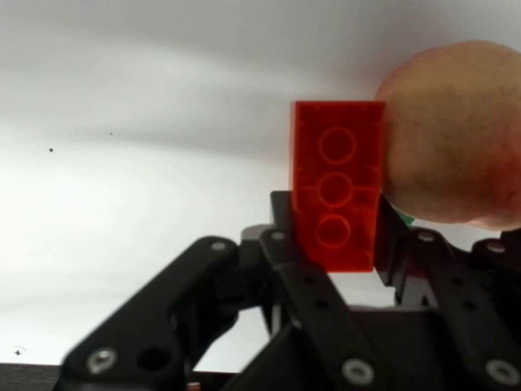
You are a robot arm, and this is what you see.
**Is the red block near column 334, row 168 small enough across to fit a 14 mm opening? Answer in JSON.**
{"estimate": false}

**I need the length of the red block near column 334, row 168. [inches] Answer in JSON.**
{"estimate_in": 2.4}

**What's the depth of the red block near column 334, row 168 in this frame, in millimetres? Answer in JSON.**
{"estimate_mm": 143}

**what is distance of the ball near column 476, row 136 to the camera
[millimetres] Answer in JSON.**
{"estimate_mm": 131}

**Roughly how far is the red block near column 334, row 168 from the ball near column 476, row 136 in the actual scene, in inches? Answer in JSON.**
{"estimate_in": 1.8}

